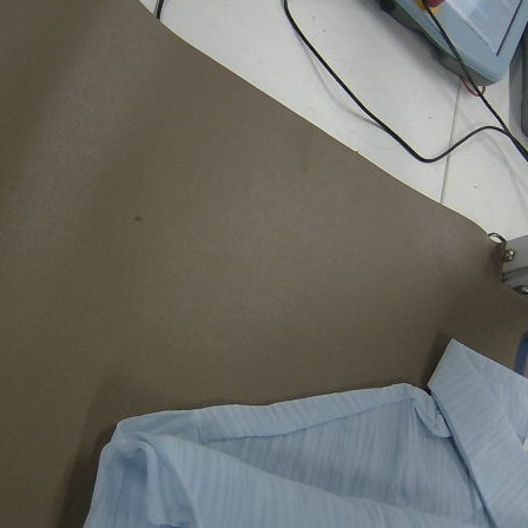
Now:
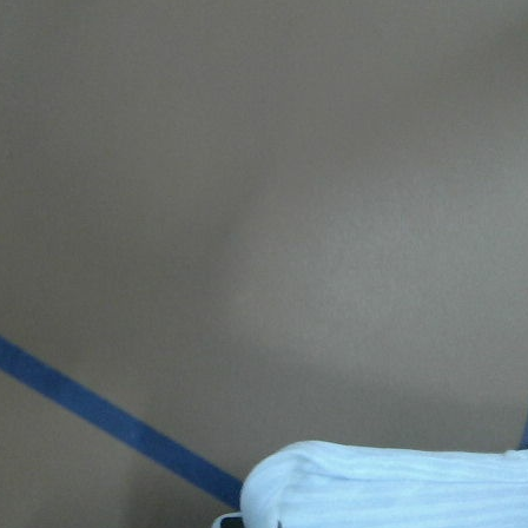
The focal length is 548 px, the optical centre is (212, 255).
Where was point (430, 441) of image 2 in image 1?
out of view
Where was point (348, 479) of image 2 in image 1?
out of view
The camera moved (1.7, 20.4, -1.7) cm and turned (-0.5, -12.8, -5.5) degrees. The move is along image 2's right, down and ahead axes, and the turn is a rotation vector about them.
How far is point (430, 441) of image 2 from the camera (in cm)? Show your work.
Match in image 1: out of view, so can't triangulate
Estimated depth ≈ 24.1 cm
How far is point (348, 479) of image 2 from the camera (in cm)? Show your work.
Match in image 1: out of view, so can't triangulate
Estimated depth ≈ 19.2 cm
